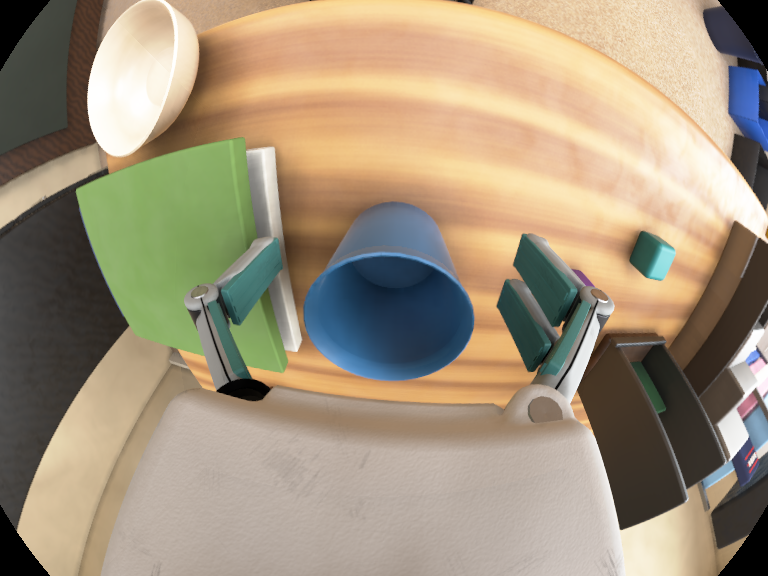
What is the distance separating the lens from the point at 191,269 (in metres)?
0.15

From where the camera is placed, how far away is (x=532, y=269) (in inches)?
4.07

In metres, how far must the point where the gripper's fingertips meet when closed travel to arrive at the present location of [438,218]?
0.07

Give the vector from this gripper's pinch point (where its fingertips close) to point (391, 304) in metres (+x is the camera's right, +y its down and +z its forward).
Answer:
(0.000, 0.026, 0.062)

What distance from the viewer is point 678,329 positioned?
216 mm

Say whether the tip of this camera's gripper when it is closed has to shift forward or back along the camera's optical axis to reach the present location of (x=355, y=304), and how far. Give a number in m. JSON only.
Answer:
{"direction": "forward", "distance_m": 0.047}

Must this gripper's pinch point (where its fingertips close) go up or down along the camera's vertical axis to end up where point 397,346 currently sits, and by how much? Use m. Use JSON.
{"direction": "down", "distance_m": 0.049}

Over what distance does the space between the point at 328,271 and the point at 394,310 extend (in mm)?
90

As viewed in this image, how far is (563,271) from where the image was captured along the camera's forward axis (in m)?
0.09

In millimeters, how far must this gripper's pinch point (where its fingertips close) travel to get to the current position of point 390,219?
24

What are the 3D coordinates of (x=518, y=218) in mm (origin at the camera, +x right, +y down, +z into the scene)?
(96, -50, 169)

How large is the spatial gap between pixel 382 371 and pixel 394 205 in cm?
10.1

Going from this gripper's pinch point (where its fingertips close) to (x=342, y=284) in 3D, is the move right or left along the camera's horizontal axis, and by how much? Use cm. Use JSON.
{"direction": "left", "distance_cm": 3.3}

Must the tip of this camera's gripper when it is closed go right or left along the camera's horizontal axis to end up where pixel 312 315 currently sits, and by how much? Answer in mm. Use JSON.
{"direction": "left", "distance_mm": 41}

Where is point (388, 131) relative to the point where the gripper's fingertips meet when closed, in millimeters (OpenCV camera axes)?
(-3, -83, 15)

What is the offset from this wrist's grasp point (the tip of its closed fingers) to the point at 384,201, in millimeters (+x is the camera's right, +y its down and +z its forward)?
(-5, -44, 42)

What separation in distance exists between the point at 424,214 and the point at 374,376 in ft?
0.34

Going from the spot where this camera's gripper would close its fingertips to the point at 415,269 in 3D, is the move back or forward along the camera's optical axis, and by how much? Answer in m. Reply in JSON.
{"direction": "forward", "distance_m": 0.066}

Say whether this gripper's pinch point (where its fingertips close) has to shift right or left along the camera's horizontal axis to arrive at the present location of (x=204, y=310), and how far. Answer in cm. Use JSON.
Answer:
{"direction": "left", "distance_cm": 6.8}

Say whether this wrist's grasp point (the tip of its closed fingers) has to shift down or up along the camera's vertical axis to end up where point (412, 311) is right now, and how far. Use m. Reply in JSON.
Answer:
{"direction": "down", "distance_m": 0.030}
